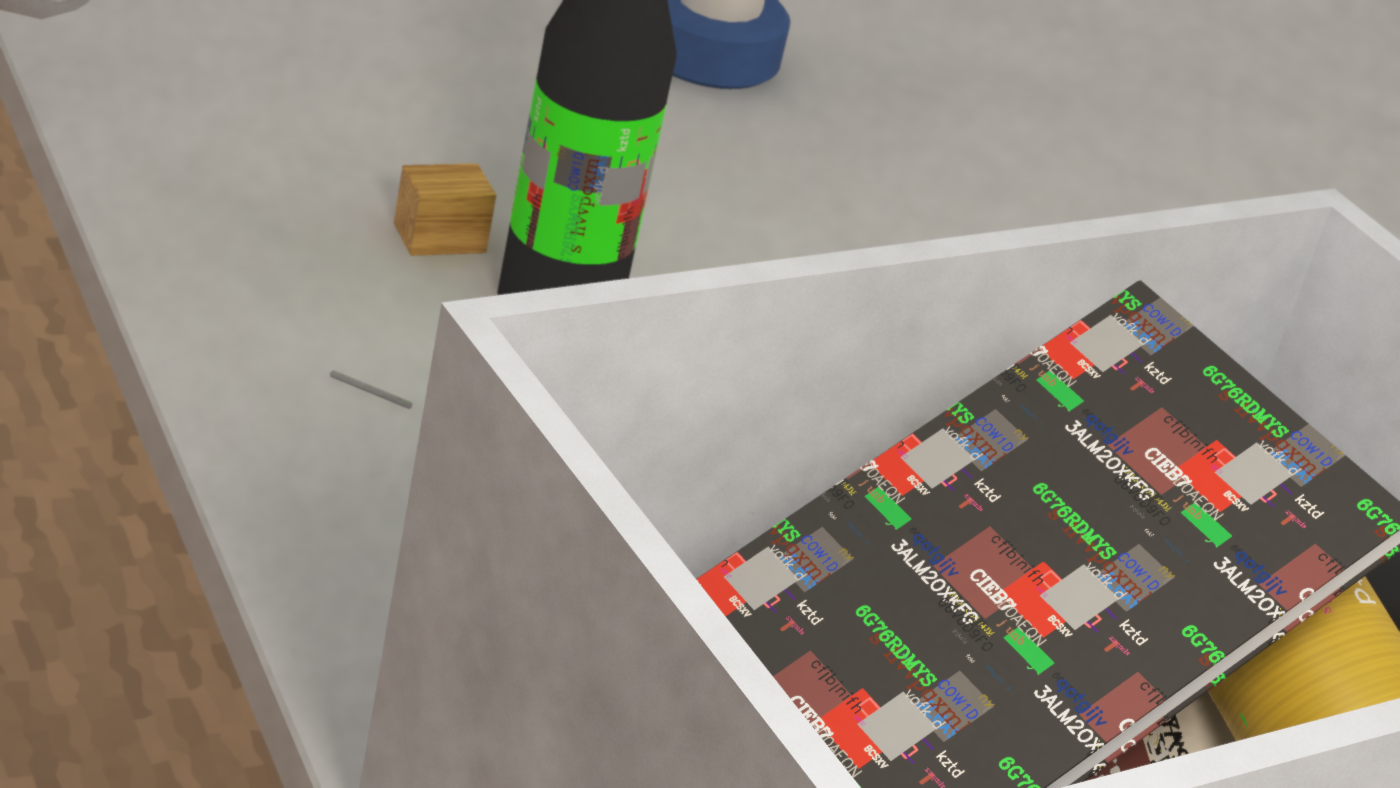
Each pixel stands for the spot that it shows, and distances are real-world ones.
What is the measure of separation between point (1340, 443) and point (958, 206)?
0.430 metres

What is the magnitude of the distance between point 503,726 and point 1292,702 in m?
0.244

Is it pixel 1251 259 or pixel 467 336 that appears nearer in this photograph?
pixel 467 336

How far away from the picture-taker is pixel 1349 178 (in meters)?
1.541

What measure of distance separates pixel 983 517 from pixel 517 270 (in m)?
0.462

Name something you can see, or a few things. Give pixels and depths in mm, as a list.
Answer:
- block (444, 209): 1259 mm

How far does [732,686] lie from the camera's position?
2.315 ft

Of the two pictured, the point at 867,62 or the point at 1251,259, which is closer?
the point at 1251,259

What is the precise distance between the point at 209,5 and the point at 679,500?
2.070ft

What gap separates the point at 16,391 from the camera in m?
2.158

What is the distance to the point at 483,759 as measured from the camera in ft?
2.781

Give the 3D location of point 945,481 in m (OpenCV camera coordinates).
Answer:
(0.076, 0.027, 0.822)

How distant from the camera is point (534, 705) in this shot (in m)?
0.810

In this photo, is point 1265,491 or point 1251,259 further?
point 1251,259

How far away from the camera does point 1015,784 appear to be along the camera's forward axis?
75.3 cm

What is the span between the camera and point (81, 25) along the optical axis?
54.84 inches

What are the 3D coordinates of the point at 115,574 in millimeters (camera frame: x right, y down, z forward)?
(-439, 135, 1993)

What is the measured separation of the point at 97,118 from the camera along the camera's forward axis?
1317 mm
